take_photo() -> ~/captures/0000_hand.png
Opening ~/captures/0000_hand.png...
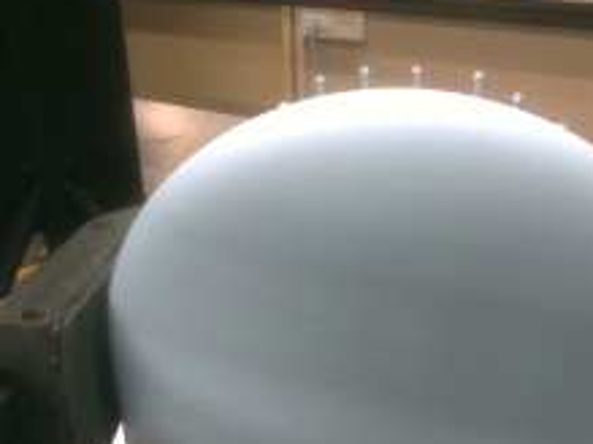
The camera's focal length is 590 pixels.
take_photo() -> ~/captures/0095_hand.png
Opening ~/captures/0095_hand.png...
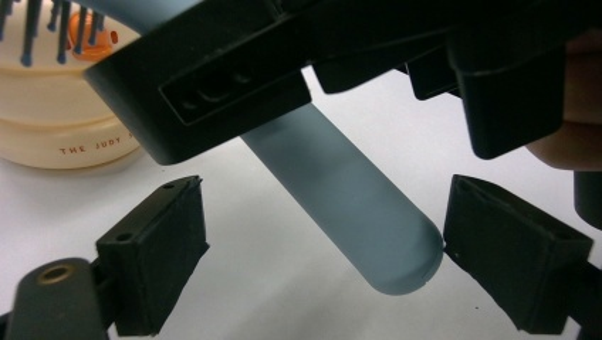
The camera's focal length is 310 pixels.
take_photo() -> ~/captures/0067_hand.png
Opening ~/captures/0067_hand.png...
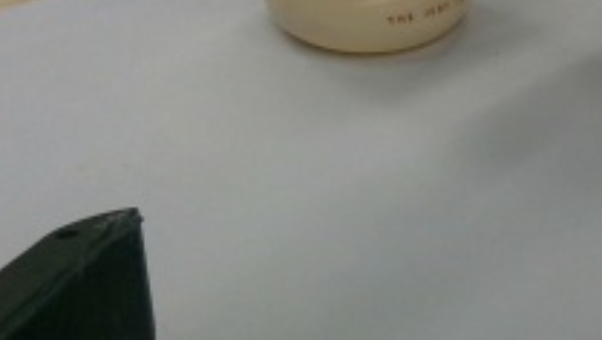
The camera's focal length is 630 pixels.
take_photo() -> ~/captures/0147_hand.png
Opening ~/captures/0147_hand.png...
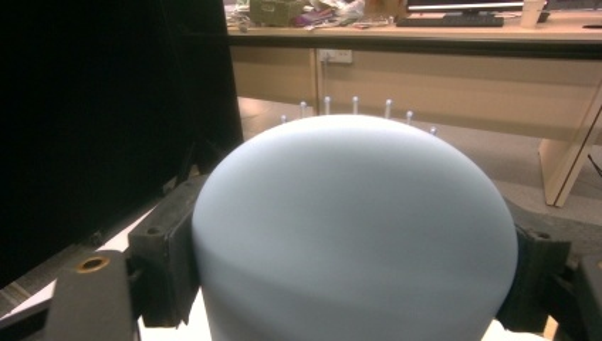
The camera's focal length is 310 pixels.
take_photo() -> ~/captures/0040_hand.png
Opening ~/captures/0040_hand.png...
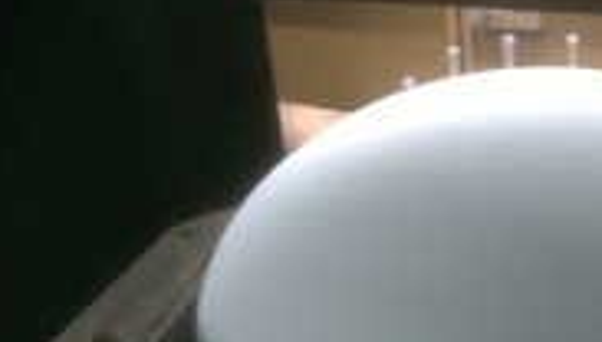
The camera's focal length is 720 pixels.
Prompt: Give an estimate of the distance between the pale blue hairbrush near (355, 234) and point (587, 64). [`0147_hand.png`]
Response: 60.1 inches

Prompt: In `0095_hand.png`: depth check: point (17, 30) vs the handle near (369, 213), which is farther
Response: Point (17, 30)

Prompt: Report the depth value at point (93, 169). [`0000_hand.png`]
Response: 55.8 inches

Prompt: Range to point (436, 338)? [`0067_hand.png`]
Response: 6.9 inches

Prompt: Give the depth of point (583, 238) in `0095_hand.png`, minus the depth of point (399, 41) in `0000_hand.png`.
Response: -54.5 inches

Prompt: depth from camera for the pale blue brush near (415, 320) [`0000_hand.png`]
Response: 2.5 inches

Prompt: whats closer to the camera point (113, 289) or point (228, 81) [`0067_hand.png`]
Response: Point (113, 289)

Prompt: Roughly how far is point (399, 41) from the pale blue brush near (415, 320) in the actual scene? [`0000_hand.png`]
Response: 58.3 inches

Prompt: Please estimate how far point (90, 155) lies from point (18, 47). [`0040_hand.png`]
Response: 9.5 inches

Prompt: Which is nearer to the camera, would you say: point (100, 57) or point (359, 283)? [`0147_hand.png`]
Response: Point (359, 283)

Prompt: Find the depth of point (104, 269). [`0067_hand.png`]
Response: 3.3 inches

